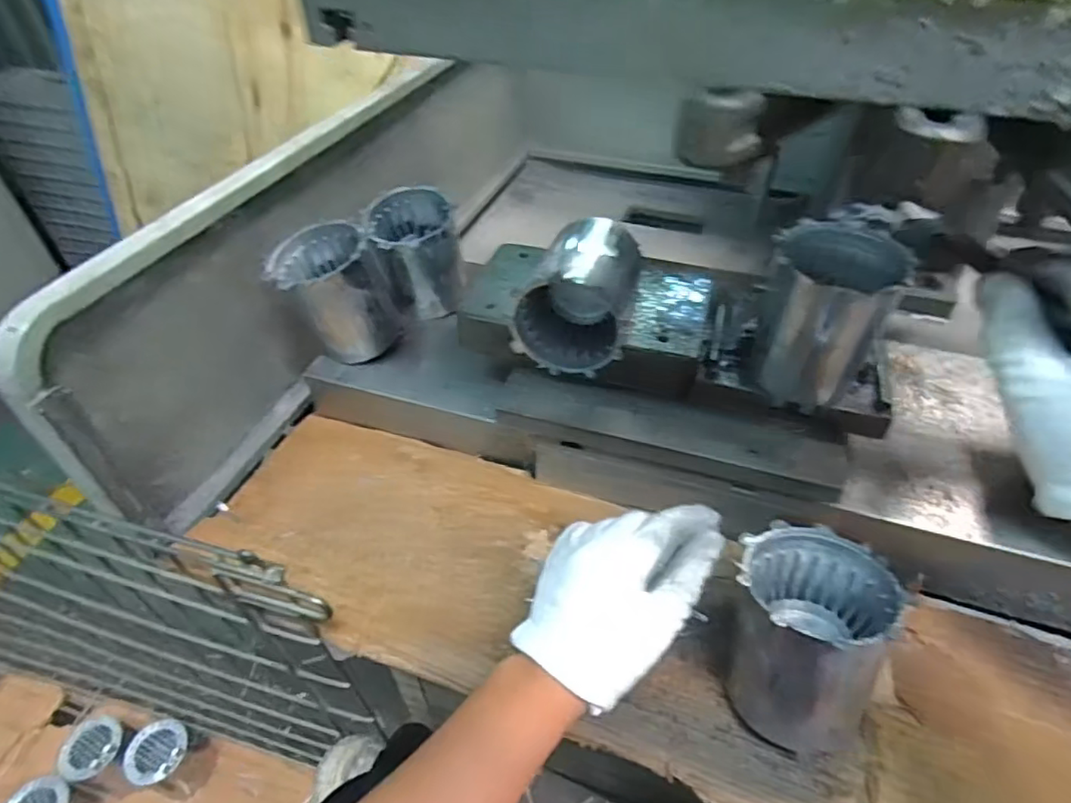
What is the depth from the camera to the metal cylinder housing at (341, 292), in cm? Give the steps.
Edges: (294, 232), (391, 348)
True size across the view ≈ 15.2 cm
Apparent size = sqrt((391 - 294)^2 + (348 - 232)^2) = 151 px
Focal length ≈ 600 px
Depth = focal length * true size / apparent size = 600 * 15.2 / 151 = 60.4 cm
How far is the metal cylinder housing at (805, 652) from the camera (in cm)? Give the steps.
Edges: (812, 526), (812, 754)
True size across the view ≈ 15.5 cm
Apparent size = 754 - 526 = 228 px
Depth = focal length * true size / apparent size = 600 * 15.5 / 228 = 40.8 cm
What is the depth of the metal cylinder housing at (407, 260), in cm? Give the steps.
Edges: (395, 188), (448, 315)
True size across the view ≈ 14.9 cm
Apparent size = sqrt((448 - 395)^2 + (315 - 188)^2) = 138 px
Depth = focal length * true size / apparent size = 600 * 14.9 / 138 = 64.8 cm
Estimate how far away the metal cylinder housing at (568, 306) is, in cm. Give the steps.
Edges: (598, 216), (554, 373)
True size across the view ≈ 14.3 cm
Apparent size = sqrt((598 - 554)^2 + (373 - 216)^2) = 163 px
Depth = focal length * true size / apparent size = 600 * 14.3 / 163 = 52.6 cm
